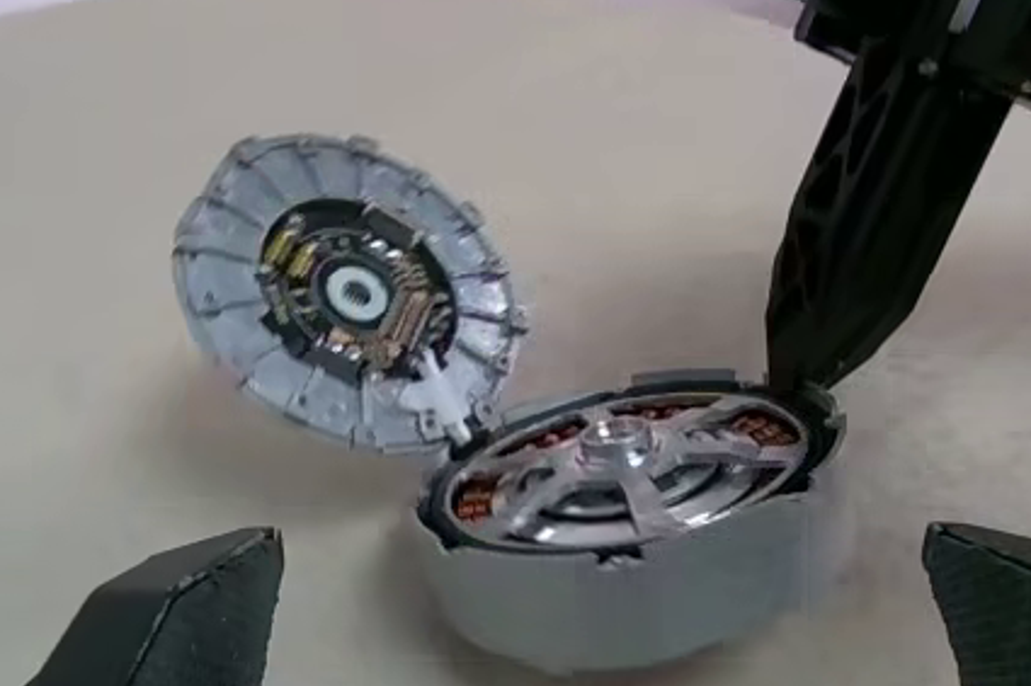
1. If the photo were rotated 180 degrees, which side of the motor housing would the lid be on, left or right?
Right
2. If you trim the photo inward from its left edge, which gets cut off first, the lid or the motor housing?
The lid
